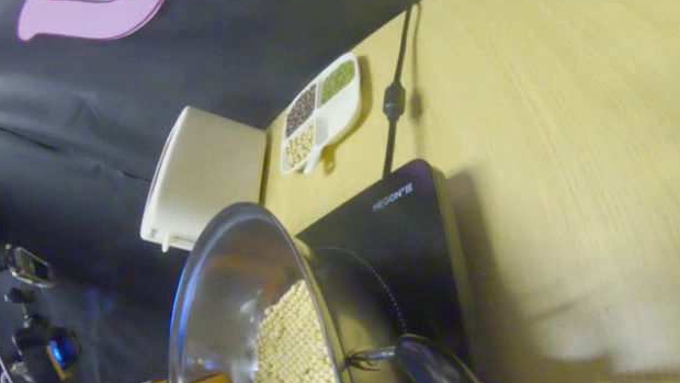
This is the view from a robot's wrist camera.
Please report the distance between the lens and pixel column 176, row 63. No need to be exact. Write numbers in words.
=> fifty centimetres
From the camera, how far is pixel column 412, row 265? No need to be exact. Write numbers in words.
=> twenty centimetres
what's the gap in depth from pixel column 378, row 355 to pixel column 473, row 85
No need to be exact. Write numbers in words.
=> eighteen centimetres
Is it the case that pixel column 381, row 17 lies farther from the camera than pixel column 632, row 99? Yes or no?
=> yes
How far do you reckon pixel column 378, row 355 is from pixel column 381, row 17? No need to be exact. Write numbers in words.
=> forty-nine centimetres
